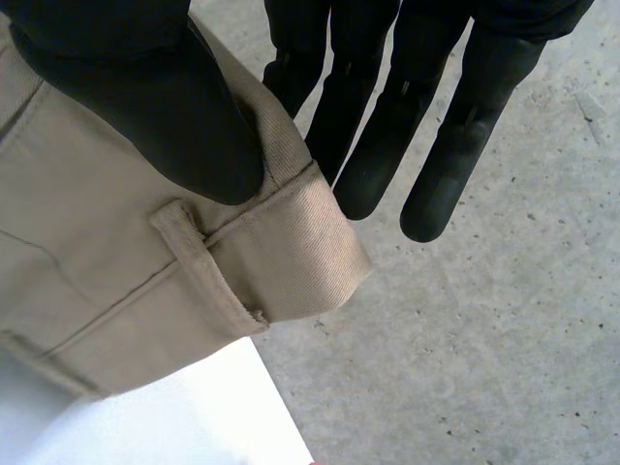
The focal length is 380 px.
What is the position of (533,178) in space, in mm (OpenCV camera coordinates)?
(312, -70, 522)

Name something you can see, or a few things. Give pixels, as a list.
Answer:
- tan shorts [137, 281]

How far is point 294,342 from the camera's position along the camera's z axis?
585 millimetres

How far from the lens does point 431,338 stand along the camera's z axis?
0.558 meters

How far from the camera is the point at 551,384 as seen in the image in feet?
1.778

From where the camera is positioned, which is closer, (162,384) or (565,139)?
(162,384)

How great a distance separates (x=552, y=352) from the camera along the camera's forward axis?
21.19 inches

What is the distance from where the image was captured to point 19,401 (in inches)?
8.87

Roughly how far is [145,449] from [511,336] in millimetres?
487

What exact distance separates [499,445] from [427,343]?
0.608 ft

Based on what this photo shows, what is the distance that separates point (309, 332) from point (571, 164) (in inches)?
17.22

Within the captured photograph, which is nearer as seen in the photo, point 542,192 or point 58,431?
point 58,431

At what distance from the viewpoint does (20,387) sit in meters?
0.229

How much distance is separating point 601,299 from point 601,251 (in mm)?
68

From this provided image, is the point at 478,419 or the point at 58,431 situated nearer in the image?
the point at 58,431

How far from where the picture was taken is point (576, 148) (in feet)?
1.680

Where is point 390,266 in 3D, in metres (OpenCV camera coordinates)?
(0.123, 0.055, 0.557)

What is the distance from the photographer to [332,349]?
0.579 m
